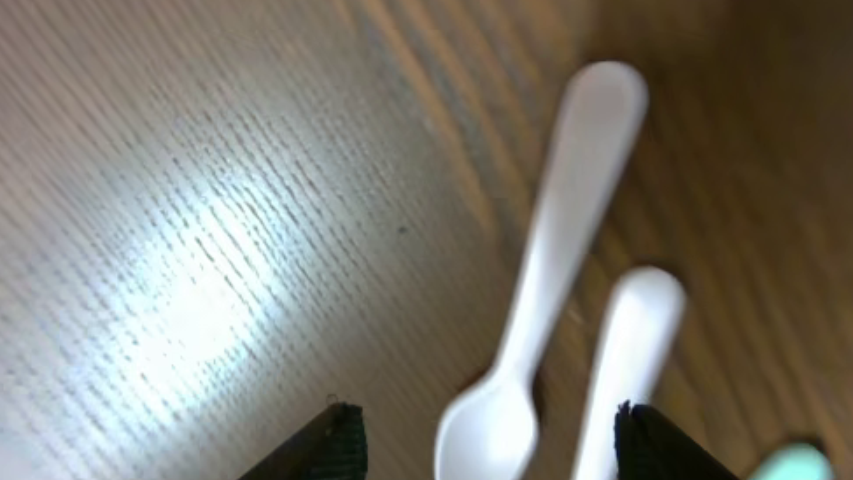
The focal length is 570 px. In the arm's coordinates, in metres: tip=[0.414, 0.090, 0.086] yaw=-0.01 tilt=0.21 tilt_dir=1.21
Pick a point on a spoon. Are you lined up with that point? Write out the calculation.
Spoon: pixel (489, 423)
Where the gripper would land: (459, 262)
Gap right in the image ~ 0.010 m
Gap up in the image ~ -0.059 m
Image right, in the arm's axes = (cos(yaw), sin(yaw)) = (cos(-0.01), sin(-0.01)) = (1.000, -0.010)
Image up, in the arm's axes = (-sin(yaw), cos(yaw)) = (0.010, 1.000)
Move = gap right * image right + gap up * image up = 0.010 * (1.000, -0.010) + (-0.059) * (0.010, 1.000) = (0.009, -0.059) m
New position = tip + move = (0.414, 0.090) + (0.009, -0.059) = (0.423, 0.031) m
Length of the move = sqrt(0.009**2 + (-0.059)**2) = 0.060 m
Lined up (within 0.02 m)? 0.060 >= 0.02, so no
